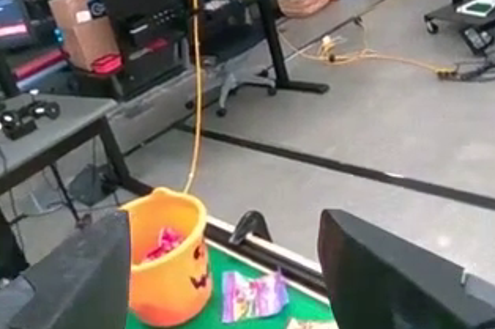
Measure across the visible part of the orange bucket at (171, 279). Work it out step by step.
Real size ≈ 19.1 cm
Edge pixels: (164, 189), (173, 327)
Apparent size = √((173 - 164)² + (327 - 189)²) = 138 px
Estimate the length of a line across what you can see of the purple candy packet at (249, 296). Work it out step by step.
Real size ≈ 9.1 cm
Edge pixels: (223, 296), (287, 296)
Apparent size = 287 - 223 = 64 px
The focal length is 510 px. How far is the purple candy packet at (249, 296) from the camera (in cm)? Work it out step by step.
Depth = focal length × real size / apparent size = 510 × 9.1 / 64 = 72.5 cm
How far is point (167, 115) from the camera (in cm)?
382.8
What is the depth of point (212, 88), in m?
3.825
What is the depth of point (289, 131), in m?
3.110
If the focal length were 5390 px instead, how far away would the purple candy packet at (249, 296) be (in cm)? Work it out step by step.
Depth = focal length × real size / apparent size = 5390 × 9.1 / 64 = 766.4 cm
